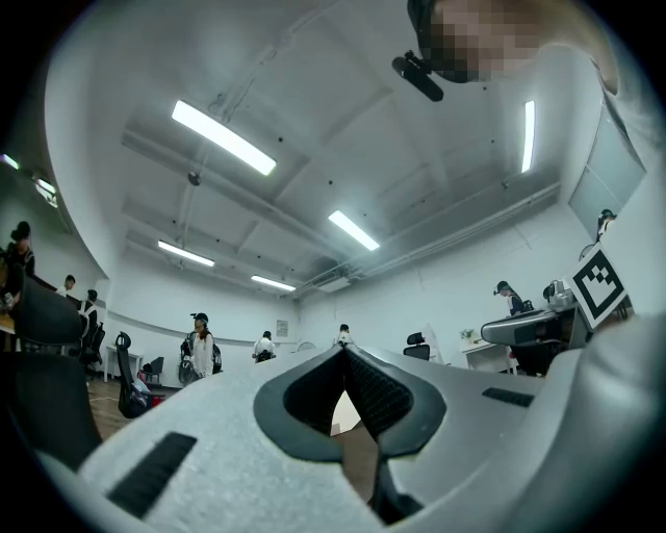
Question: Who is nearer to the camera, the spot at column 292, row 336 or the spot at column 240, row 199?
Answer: the spot at column 240, row 199

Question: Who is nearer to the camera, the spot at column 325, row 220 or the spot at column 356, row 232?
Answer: the spot at column 356, row 232

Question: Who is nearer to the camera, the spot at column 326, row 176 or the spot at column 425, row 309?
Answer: the spot at column 326, row 176

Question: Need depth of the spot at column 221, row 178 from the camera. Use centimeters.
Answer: 192cm

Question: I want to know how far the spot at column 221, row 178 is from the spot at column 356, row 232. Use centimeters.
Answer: 235cm

